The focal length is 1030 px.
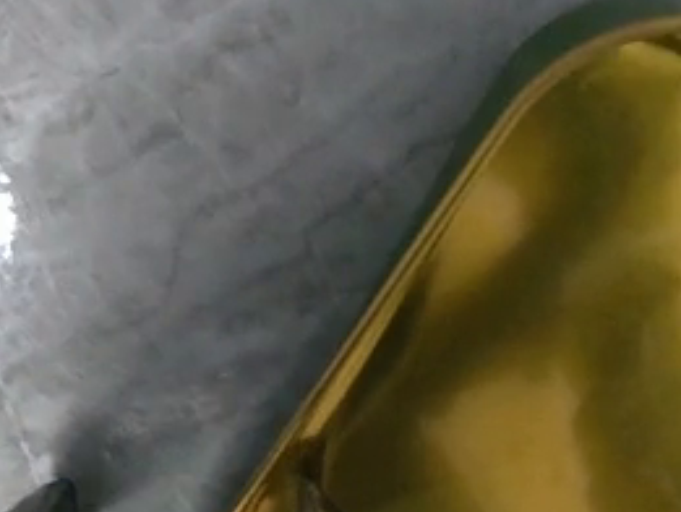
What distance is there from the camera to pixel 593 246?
12.5 cm

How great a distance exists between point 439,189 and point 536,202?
1.1cm

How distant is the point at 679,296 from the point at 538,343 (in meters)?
0.017

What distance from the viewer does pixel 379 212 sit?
12.3 centimetres

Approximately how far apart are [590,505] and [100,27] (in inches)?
3.59

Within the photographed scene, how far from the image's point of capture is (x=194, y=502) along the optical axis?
146mm

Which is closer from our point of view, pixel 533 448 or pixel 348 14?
pixel 348 14

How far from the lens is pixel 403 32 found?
11.2cm

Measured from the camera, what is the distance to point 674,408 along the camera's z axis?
13.7cm

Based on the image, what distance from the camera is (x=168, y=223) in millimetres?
122

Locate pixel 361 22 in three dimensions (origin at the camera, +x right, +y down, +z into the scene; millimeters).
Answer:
(2, -24, 111)

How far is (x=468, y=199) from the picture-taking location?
0.398 feet

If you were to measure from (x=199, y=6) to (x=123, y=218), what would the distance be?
0.087 ft

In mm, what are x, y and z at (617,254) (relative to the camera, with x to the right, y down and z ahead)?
(32, 0, 126)

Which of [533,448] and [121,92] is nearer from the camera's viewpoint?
[121,92]

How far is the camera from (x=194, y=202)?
0.120m

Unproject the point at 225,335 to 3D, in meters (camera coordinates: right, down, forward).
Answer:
(-0.015, 0.010, 0.131)

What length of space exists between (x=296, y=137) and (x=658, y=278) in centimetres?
4.7

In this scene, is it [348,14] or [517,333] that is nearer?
[348,14]

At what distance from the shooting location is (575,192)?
0.398ft

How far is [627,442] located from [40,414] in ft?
0.259
